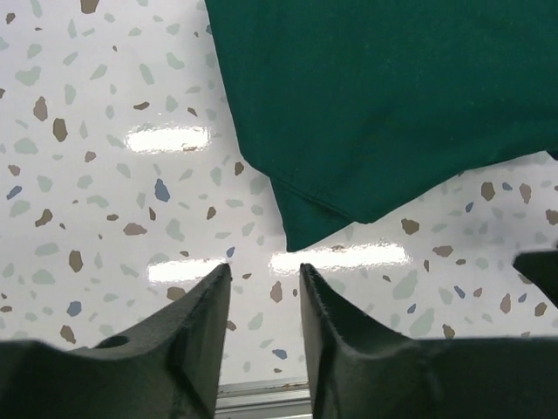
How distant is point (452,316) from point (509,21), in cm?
My estimate is 26.9 centimeters.
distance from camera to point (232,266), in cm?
Point (232,266) sits about 32.4 centimeters away.
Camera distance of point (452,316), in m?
It's roughly 0.346 meters from the lens.
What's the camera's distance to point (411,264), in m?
Looks like 0.337 meters.
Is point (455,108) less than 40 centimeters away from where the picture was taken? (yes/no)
yes
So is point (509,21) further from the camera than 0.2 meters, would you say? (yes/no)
yes
